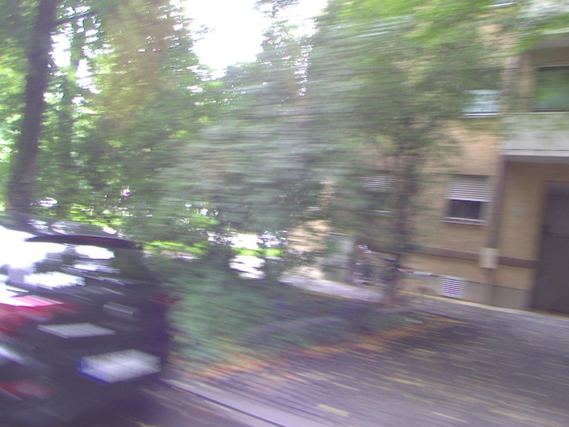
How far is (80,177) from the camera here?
38.5 ft

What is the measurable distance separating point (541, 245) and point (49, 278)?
1501 centimetres

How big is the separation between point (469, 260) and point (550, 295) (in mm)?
3890

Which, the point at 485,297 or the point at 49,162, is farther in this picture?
the point at 485,297

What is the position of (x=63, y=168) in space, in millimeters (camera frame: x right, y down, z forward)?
(-4996, -963, 10489)

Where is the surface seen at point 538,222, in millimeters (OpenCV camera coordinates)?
(6397, 234, 12008)

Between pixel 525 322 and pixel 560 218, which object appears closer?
pixel 525 322

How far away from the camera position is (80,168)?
33.6ft

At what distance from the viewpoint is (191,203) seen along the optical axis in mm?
5333

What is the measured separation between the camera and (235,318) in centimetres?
610

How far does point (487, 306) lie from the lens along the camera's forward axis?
1210cm

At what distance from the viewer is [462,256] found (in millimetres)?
12674

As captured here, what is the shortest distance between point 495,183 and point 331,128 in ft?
31.6

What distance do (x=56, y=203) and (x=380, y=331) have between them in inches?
328

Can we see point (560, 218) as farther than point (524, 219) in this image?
Yes

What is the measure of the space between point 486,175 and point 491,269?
2.42 meters

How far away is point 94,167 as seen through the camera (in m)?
10.6

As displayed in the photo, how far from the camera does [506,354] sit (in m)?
7.04

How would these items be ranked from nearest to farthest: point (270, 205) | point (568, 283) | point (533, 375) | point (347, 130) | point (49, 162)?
point (347, 130), point (270, 205), point (533, 375), point (49, 162), point (568, 283)

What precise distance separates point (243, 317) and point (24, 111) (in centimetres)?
579

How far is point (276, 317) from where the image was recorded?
22.2 ft

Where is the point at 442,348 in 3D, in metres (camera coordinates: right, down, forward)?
(2.35, 1.95, 6.93)

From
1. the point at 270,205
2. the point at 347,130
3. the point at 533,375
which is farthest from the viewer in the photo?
the point at 533,375
